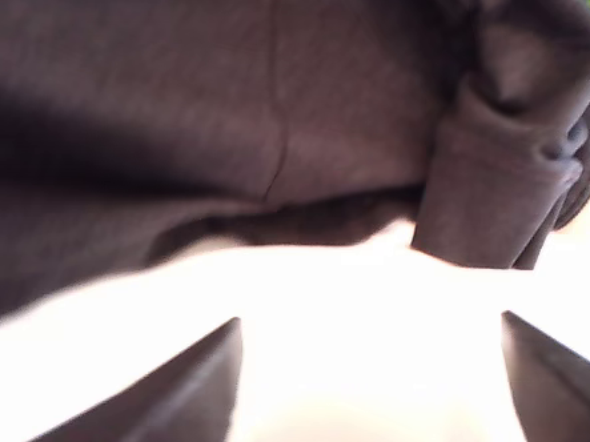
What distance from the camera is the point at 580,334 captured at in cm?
31.1

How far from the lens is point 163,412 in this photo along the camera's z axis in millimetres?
95

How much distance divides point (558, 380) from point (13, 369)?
25.2cm

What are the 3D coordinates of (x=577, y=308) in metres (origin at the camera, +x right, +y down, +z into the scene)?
(0.158, 0.049, 0.329)

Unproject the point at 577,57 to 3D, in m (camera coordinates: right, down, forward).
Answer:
(0.142, -0.082, 0.291)

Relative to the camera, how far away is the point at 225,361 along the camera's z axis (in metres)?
0.119

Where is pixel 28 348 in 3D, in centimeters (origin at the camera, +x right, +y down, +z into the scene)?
(-12.1, 5.8, 29.1)

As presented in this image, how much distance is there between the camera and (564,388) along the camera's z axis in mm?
95

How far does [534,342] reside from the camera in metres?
0.109

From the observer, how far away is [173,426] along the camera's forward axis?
3.90 inches

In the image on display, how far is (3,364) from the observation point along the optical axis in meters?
0.284

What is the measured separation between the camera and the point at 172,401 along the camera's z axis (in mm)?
98

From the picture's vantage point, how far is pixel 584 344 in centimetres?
30.6
